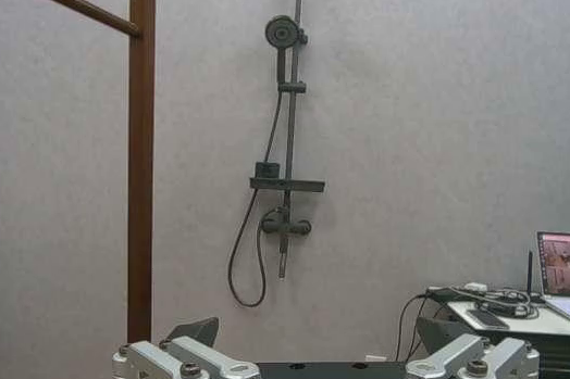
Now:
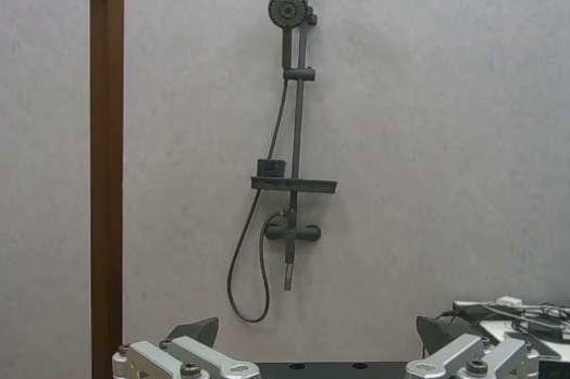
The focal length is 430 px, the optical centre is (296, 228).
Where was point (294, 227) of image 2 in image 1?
[287, 222]
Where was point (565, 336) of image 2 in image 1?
[517, 312]
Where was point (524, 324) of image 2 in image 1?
[485, 304]
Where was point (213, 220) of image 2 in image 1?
[216, 216]
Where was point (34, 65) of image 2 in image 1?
[54, 77]
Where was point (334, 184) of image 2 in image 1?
[322, 184]
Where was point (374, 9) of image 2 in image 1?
[358, 30]
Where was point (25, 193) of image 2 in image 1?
[46, 192]
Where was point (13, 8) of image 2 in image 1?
[36, 26]
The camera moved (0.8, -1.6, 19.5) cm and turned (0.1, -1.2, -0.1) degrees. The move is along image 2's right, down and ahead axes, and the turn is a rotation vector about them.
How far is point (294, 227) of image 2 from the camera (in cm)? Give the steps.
Match in image 1: (287, 222)
Lens distortion: small
Without the rotation = (287, 222) rotated by (-0.1, 1.2, 0.1) degrees = (296, 223)
Shift in y = 223 - 227 = -4 px, too small to triangulate
Depth ~ 142.9 cm
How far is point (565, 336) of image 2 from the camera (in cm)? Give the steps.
Match in image 1: (517, 312)
Lens distortion: small
Without the rotation = (517, 312) rotated by (-0.1, 1.2, 0.1) degrees = (528, 314)
Shift in x = 528 - 565 = -37 px
Pixels from centre = 528 - 296 = 232 px
Depth = (focal length * move right - pixels from centre * move ahead) / shift = (430 * 0.8 - 232 * 19.5) / (-37) = (344 - 4524) / (-37) = -4180 / (-37) = 113.0 cm
